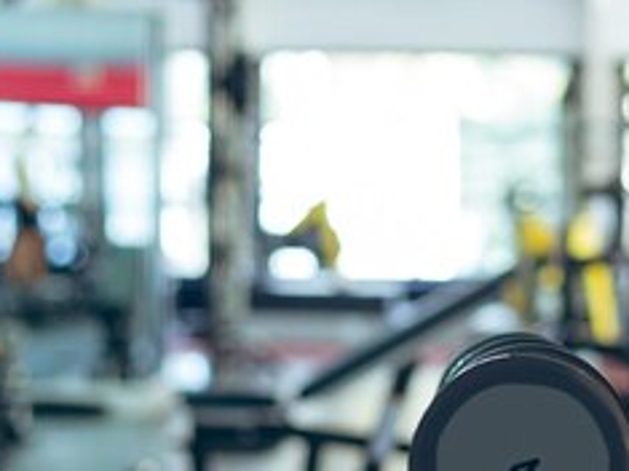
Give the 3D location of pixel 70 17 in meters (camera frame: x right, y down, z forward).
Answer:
(-0.65, -0.59, 4.96)

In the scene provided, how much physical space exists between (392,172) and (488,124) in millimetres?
726

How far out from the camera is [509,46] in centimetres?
1155

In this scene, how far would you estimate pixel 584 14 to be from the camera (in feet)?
37.5

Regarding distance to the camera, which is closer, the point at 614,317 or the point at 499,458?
the point at 499,458

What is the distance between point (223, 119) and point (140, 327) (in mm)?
1098

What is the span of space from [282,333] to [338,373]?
21.4 ft

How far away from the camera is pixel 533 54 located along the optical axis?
1156 cm

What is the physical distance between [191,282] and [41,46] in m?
6.14

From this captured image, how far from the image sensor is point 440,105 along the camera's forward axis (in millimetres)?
11823

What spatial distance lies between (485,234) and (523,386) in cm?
1107

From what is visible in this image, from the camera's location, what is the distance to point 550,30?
453 inches

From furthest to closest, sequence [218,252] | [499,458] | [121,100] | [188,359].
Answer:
[188,359] → [218,252] → [121,100] → [499,458]

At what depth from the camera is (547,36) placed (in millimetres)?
11497

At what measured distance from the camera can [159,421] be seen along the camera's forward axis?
23.1 ft

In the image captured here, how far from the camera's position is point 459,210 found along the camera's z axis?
1193 centimetres

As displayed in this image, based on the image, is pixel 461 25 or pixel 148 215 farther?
pixel 461 25

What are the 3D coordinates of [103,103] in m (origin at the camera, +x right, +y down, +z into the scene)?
(-0.59, -0.37, 5.12)

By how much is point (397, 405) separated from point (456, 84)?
7046 mm

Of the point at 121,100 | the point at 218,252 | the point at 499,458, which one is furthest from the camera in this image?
the point at 218,252

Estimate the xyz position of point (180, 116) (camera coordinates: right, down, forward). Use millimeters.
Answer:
(-853, -763, 11724)

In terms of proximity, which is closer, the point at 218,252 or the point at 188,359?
the point at 218,252

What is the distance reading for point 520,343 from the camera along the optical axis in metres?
0.95
